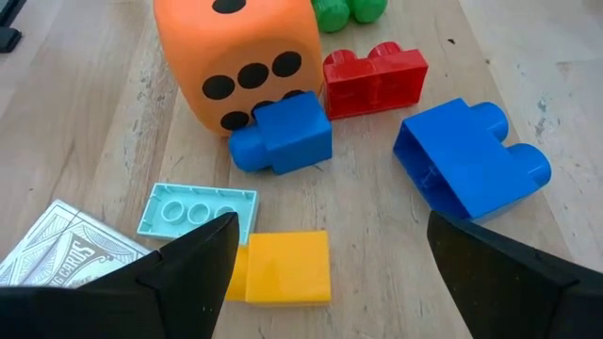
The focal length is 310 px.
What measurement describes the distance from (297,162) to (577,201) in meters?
0.161

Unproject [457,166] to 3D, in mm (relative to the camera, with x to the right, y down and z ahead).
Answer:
(78, -2, 153)

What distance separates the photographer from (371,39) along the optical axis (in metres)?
0.246

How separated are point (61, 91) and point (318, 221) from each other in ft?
0.778

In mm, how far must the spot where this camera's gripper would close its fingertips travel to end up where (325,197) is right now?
76

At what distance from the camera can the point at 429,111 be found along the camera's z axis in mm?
169

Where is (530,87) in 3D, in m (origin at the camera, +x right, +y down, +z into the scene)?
(0.159, -0.058, 0.210)

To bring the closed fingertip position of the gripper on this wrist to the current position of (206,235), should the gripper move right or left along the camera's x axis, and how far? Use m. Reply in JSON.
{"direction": "left", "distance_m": 0.037}

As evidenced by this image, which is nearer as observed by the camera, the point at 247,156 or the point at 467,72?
the point at 247,156

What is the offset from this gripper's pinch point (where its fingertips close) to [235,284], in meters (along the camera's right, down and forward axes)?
(-0.042, 0.035, 0.032)

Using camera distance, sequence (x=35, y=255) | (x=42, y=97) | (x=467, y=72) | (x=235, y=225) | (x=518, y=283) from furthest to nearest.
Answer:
(x=42, y=97)
(x=467, y=72)
(x=35, y=255)
(x=235, y=225)
(x=518, y=283)

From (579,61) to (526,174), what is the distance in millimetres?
139

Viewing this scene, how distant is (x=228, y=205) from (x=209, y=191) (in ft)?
0.051

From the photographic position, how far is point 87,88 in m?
0.245

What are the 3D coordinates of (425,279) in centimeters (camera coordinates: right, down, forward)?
(6.4, 5.7, 15.9)

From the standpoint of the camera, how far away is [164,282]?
6.1 centimetres

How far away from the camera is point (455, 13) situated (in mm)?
251

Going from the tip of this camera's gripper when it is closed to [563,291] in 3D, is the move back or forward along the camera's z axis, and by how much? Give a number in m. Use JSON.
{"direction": "back", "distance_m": 0.053}

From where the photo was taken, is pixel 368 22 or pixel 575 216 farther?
pixel 368 22

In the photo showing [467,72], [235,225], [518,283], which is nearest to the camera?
[518,283]

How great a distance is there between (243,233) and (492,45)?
23.0 cm

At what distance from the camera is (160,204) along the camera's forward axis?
0.180 metres

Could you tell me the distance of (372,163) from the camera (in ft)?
0.633

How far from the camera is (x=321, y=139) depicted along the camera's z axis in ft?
0.576

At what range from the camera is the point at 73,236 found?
6.50 inches

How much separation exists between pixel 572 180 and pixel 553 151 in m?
0.021

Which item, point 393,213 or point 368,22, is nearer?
point 393,213
